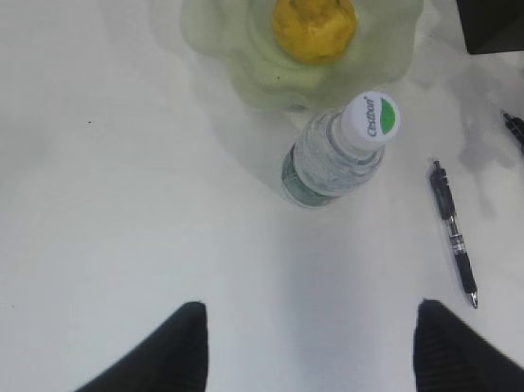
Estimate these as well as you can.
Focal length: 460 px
Laterally, the bottle @ (335, 155) lies away from the gripper tips by 1.7 centimetres to the right.
For the fingertips to be even with the bottle @ (335, 155), the arm must advance 18.9 centimetres.
